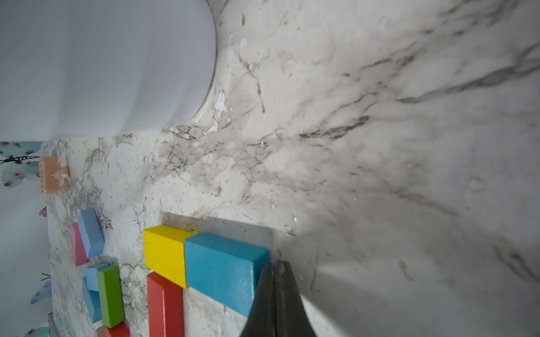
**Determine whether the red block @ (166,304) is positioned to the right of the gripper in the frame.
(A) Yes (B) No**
B

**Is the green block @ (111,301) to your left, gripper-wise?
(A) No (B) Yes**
B

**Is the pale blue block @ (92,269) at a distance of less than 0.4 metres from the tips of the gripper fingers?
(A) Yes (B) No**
A

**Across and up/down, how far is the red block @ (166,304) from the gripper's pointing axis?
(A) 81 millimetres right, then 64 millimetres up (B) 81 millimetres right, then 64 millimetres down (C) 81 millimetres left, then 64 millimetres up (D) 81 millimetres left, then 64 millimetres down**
D

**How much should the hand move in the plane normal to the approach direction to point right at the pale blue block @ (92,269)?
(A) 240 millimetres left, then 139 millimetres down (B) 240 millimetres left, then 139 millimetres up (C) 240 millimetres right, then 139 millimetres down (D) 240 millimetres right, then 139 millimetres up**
A

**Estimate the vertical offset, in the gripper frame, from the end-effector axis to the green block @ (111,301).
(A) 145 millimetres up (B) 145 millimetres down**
B

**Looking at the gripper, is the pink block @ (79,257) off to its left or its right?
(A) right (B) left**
B

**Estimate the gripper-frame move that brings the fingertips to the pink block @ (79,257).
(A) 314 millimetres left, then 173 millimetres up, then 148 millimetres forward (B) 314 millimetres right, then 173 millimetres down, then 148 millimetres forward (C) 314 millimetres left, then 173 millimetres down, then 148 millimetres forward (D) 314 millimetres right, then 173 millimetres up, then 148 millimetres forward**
C

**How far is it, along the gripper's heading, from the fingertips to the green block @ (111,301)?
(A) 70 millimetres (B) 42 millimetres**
A

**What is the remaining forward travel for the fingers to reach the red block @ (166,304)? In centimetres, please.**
2.2 centimetres

